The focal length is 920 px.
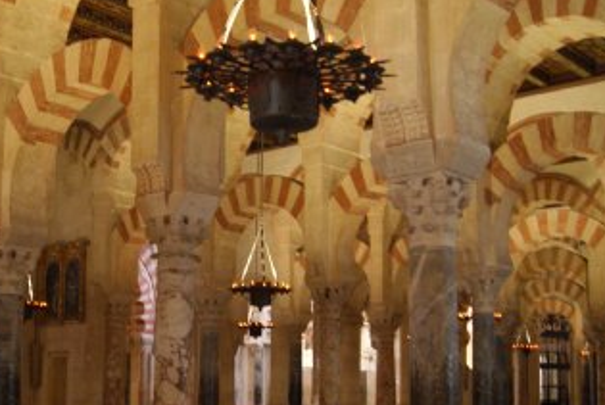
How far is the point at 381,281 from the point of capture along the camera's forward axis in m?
12.2

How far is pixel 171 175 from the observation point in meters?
5.48

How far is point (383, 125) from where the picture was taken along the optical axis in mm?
4545

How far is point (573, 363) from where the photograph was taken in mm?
25206

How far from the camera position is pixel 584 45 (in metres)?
10.5

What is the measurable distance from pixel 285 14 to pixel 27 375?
824 centimetres

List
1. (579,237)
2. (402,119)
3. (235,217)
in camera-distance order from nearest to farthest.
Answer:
(402,119)
(235,217)
(579,237)

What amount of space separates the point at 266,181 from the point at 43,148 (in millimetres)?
5919

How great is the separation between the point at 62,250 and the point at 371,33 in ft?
28.4

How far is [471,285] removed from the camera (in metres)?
8.67

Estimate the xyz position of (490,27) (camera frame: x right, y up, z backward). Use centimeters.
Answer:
(93, 86, -475)

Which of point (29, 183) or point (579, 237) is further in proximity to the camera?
point (579, 237)

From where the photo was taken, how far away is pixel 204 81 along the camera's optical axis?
14.4 feet

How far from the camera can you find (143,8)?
5.73m

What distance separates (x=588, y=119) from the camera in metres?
9.73

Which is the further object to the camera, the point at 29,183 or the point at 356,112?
the point at 356,112

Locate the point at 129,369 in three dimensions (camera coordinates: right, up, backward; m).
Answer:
(-3.59, -3.48, -18.78)

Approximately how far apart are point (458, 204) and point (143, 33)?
2333 millimetres

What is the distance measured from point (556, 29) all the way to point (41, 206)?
4712 millimetres

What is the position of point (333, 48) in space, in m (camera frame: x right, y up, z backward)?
(0.13, 0.66, -4.08)

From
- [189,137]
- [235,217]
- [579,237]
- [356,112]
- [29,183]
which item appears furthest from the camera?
[579,237]

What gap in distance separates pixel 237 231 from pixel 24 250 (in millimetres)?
5474

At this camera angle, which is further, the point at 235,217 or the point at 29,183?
the point at 235,217
